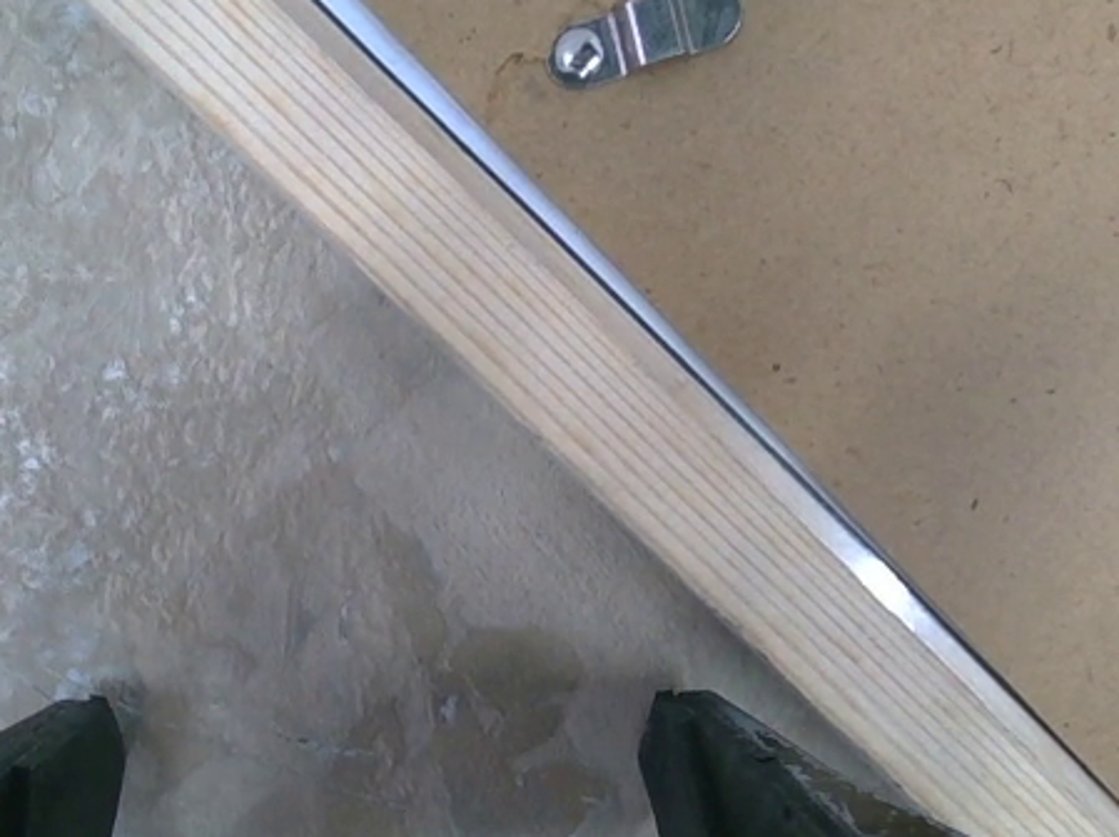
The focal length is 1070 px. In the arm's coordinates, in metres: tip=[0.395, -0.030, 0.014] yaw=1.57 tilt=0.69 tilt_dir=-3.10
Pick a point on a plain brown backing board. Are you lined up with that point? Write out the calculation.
Plain brown backing board: at (1040, 215)
Where the gripper would land, going straight down: (389, 713)
Gap right in the image ≈ 0.086 m
Gap up in the image ≈ 0.068 m
Image right, in the arm's axes = (cos(yaw), sin(yaw)) = (cos(1.57), sin(1.57)) = (0.001, 1.000)
Image up, in the arm's axes = (-sin(yaw), cos(yaw)) = (-1.000, 0.001)
Move = gap right · image right + gap up · image up = 0.086 · (0.001, 1.000) + 0.068 · (-1.000, 0.001) = (-0.068, 0.086) m
Goal = tip + move = (0.395, -0.030) + (-0.068, 0.086) = (0.327, 0.056) m
Distance to move = √((-0.068)² + 0.086²) = 0.110 m
Lined up (within 0.02 m)? 0.110 ≥ 0.02, so no
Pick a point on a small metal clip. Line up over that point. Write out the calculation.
Small metal clip: at (674, 23)
Where the gripper would land, going straight down: (389, 713)
Gap right in the image ≈ 0.035 m
Gap up in the image ≈ 0.089 m
Image right, in the arm's axes = (cos(yaw), sin(yaw)) = (cos(1.57), sin(1.57)) = (0.001, 1.000)
Image up, in the arm's axes = (-sin(yaw), cos(yaw)) = (-1.000, 0.001)
Move = gap right · image right + gap up · image up = 0.035 · (0.001, 1.000) + 0.089 · (-1.000, 0.001) = (-0.089, 0.035) m
Goal = tip + move = (0.395, -0.030) + (-0.089, 0.035) = (0.306, 0.005) m
Distance to move = √((-0.089)² + 0.035²) = 0.096 m
Lined up already (within 0.02 m)? 0.096 ≥ 0.02, so no
